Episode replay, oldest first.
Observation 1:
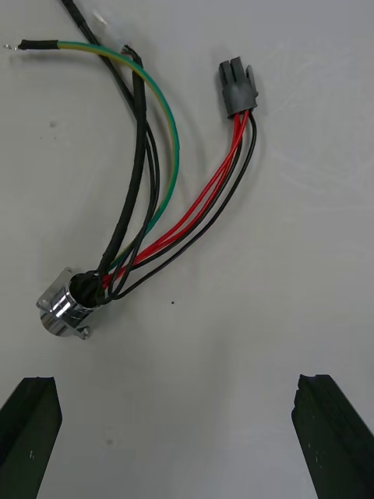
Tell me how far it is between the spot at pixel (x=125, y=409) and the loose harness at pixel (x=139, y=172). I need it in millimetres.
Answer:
149 millimeters
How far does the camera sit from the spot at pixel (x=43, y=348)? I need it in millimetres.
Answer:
192 millimeters
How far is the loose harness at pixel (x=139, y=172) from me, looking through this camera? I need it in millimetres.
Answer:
167 millimeters
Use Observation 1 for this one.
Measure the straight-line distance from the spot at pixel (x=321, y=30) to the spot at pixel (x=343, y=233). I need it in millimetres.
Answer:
107 millimeters
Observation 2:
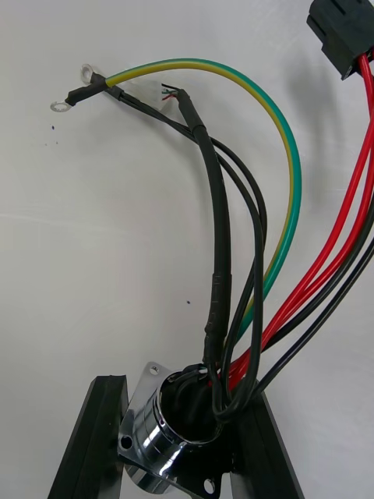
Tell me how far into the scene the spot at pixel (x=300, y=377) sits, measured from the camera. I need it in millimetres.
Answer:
165 millimeters
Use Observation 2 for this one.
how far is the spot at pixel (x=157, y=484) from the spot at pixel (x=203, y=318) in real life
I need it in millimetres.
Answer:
92 millimeters
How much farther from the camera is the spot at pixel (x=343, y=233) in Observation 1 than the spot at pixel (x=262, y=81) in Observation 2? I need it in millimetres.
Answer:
32 millimeters
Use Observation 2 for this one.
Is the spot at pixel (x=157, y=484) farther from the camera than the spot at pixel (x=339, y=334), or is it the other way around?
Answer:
The spot at pixel (x=339, y=334)
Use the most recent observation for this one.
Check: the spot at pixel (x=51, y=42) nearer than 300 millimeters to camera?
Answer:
Yes
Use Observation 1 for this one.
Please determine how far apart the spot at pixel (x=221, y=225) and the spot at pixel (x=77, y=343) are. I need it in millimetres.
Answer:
115 millimeters
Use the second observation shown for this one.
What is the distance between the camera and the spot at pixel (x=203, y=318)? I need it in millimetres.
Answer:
172 millimeters
